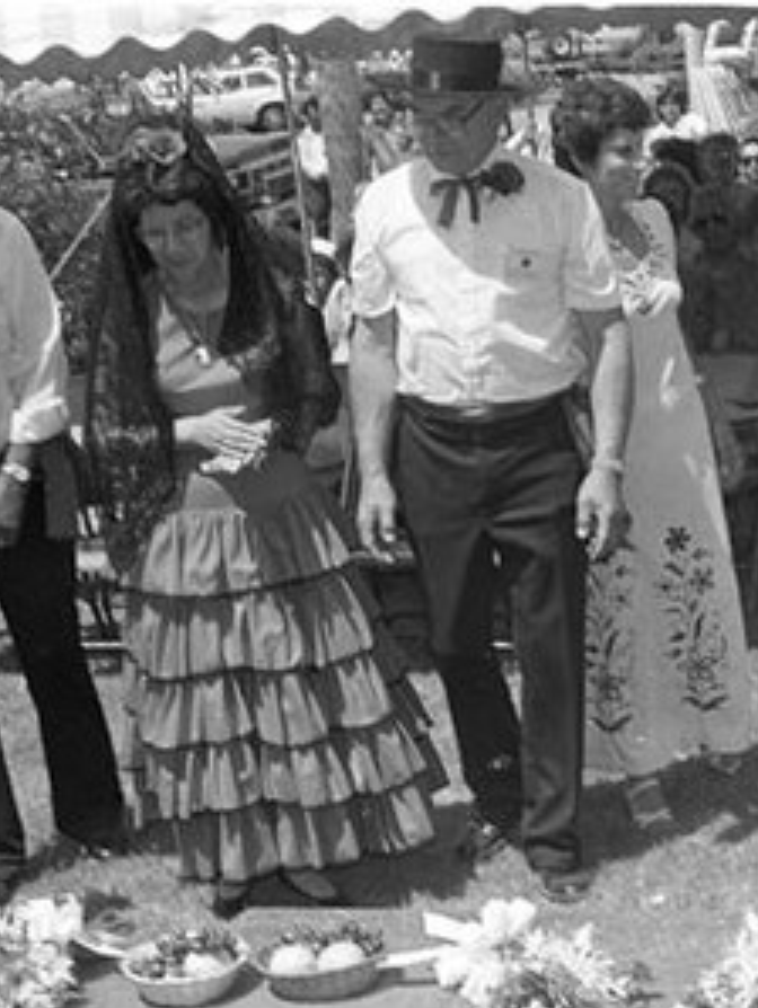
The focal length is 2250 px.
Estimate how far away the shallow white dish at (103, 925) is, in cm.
433.2
